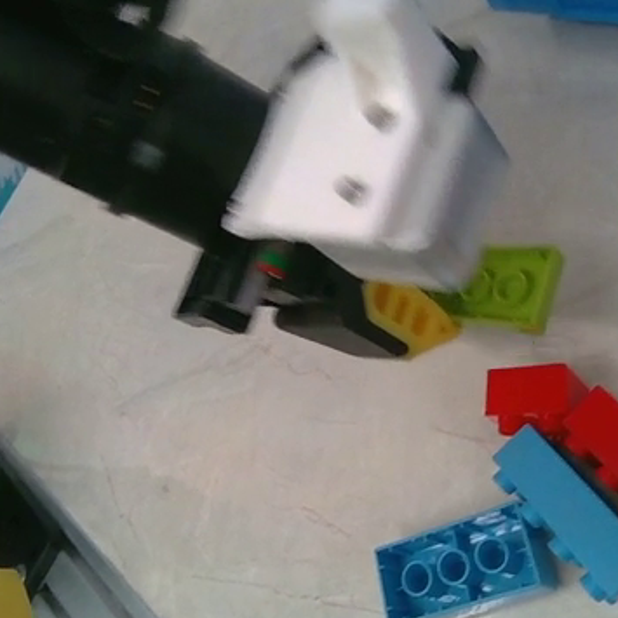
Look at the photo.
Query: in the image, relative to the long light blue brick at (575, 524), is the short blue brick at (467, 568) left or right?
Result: left
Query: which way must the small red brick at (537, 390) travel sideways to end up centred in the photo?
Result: left
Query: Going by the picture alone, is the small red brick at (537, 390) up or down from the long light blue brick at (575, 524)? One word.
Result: up
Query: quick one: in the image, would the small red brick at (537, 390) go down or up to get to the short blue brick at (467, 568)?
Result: down
